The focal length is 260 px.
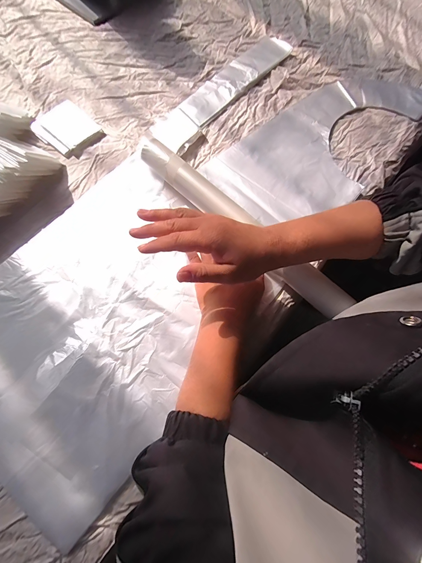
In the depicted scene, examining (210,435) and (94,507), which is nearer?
(210,435)

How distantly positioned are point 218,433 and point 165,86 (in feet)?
1.781

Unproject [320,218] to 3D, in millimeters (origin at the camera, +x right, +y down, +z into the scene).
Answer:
(116, -66, 279)

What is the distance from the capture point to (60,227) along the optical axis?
380mm

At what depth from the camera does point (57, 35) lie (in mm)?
500

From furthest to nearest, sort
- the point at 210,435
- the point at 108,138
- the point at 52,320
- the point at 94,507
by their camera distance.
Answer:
the point at 108,138 > the point at 52,320 > the point at 94,507 > the point at 210,435

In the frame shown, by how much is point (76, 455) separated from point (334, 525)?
272 mm

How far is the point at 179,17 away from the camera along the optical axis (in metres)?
0.522

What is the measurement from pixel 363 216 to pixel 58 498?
438 millimetres

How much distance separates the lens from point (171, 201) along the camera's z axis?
399 millimetres

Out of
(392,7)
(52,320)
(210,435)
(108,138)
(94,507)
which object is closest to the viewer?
(210,435)

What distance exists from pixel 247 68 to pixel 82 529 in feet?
2.318

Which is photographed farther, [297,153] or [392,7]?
[392,7]

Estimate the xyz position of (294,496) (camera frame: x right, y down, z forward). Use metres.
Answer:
(0.049, 0.127, 0.155)

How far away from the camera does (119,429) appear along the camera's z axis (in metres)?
0.301

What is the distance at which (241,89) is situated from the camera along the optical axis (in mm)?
465

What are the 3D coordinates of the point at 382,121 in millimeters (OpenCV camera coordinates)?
(298, -280, 459)

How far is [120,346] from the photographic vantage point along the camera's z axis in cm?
33.3

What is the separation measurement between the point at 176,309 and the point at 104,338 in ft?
0.319

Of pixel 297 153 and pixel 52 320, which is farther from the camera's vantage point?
pixel 297 153

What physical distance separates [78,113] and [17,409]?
1.473ft

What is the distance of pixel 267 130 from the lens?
445mm

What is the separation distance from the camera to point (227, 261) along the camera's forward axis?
0.836 feet
